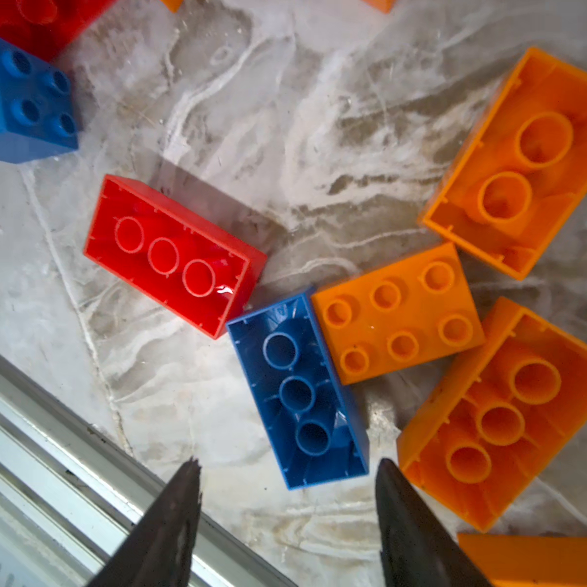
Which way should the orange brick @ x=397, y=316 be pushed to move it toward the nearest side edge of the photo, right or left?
Right.
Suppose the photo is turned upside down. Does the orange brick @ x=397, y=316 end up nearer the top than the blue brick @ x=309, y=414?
No.
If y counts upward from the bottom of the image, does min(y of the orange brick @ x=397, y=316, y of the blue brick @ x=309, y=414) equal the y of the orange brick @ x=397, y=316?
No.
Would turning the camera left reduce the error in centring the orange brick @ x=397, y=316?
No.
